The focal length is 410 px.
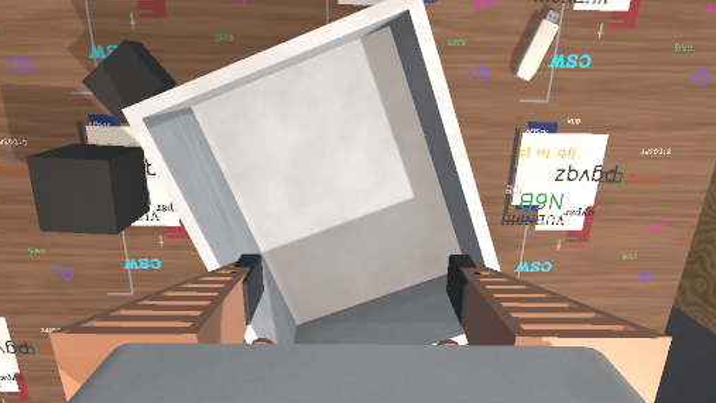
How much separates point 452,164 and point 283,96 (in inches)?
4.99

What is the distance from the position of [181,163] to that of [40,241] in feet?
0.548

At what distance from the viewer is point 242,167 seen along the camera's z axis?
0.296 m

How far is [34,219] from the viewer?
0.303 metres

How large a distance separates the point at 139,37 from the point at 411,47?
0.594ft

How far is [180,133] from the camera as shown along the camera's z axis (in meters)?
0.249

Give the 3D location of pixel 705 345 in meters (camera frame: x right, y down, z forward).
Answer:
(1.080, 0.450, 1.313)

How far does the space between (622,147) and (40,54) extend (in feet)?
1.350

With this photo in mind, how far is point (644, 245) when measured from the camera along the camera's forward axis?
1.097 ft

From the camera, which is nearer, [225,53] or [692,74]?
[225,53]

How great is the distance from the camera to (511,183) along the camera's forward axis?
1.028ft

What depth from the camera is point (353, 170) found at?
0.301 meters

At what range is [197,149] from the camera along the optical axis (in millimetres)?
266

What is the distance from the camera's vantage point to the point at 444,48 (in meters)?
0.283

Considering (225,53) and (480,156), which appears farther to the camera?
(480,156)

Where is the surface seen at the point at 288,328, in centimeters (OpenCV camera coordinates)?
(-5.4, 9.8, 31.5)
